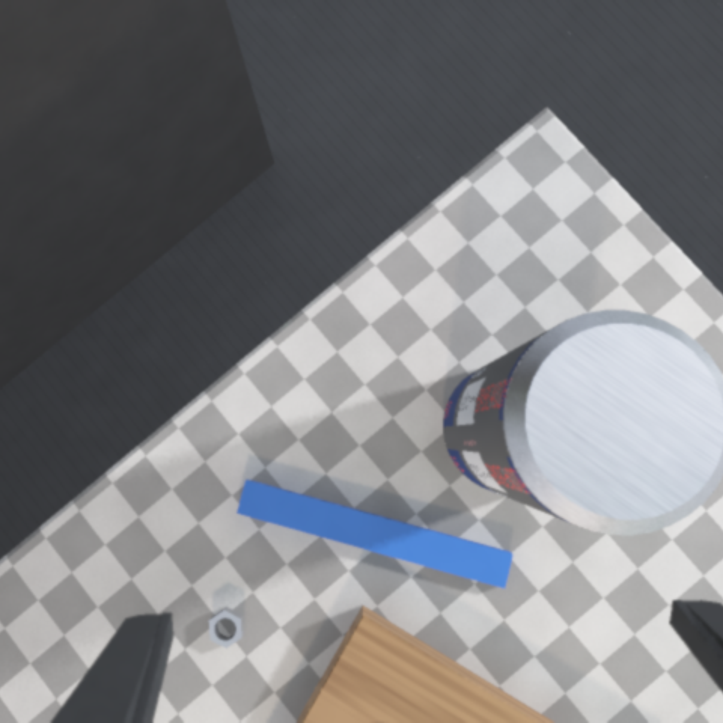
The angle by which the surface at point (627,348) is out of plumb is 90°.
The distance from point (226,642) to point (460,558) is 0.10m.
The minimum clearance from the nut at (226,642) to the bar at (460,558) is 0.04m.
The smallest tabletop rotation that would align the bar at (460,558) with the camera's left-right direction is 15°.
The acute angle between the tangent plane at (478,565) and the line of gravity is 90°.
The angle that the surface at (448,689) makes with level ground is 0°.
